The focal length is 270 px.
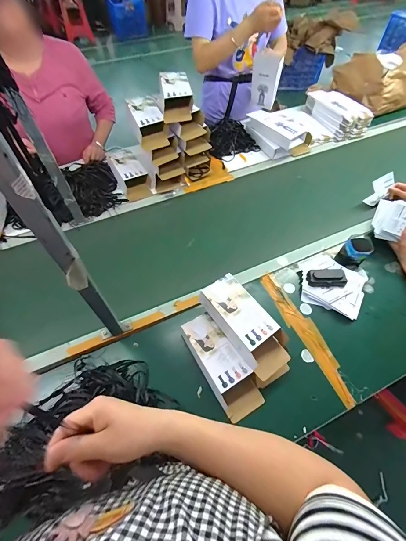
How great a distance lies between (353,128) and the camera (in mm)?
1220

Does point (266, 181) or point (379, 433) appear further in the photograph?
point (379, 433)

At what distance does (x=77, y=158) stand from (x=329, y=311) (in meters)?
1.16

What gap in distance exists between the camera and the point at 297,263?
86.3 cm

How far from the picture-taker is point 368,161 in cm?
118.4

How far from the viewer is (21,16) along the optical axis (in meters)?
0.78

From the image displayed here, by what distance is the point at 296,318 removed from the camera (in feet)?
2.52

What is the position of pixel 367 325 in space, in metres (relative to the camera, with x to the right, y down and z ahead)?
(0.464, 0.155, 0.766)

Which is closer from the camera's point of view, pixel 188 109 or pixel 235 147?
pixel 188 109

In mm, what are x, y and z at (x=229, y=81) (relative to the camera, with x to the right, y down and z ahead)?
(114, -828, 1182)

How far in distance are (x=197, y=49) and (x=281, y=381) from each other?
1.21 m

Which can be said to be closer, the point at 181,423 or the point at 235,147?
the point at 181,423

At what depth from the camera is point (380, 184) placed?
38.48 inches

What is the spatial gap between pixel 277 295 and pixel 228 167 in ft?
1.98

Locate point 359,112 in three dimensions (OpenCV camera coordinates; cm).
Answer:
(69.8, -70.4, 120.7)

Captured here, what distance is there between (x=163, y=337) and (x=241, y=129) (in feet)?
3.18

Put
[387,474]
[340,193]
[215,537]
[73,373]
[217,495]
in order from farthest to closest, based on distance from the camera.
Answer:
1. [387,474]
2. [340,193]
3. [73,373]
4. [217,495]
5. [215,537]

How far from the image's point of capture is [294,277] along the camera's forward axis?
0.84 meters

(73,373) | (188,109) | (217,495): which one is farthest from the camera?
(188,109)

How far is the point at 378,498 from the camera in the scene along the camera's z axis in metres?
1.15

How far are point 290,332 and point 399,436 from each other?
987 mm

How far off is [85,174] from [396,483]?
181.8 centimetres

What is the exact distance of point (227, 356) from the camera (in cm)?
66.2
